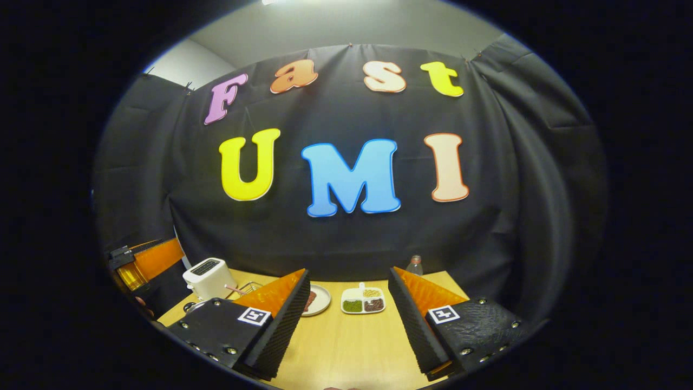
(1) Report the depth value at the small bottle. [inches] Roughly is fine.
Solution: 19 inches
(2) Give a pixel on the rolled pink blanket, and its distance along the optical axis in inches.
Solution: rolled pink blanket not visible
